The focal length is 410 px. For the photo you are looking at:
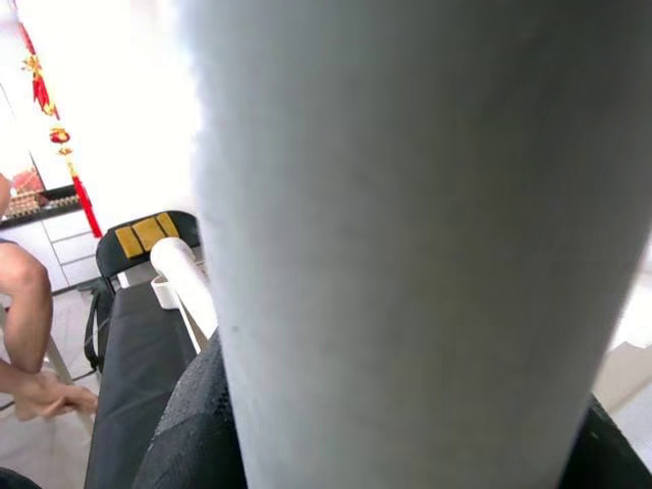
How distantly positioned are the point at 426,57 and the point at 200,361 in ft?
0.188

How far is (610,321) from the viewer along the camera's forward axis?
5.3 centimetres

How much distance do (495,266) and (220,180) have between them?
0.032m

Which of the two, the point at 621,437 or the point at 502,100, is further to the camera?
the point at 621,437

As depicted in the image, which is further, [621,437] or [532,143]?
[621,437]

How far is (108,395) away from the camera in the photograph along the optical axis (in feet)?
1.308

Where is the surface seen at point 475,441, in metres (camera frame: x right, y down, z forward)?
(0.020, 0.027, 0.055)

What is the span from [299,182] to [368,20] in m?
0.016

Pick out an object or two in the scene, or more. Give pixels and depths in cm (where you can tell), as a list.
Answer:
- black chair (142, 245)
- leg (408, 235): 4.3 cm

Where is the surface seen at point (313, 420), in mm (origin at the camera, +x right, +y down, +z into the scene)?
(-2, 24, 55)

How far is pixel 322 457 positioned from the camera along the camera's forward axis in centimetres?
5.7

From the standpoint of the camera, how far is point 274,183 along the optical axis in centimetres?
4.4

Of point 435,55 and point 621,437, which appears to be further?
point 621,437

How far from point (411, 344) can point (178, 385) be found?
41 mm

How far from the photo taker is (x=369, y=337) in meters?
0.048

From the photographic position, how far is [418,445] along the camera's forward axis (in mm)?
54

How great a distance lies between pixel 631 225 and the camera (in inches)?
1.80

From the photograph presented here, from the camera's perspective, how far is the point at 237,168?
0.148ft
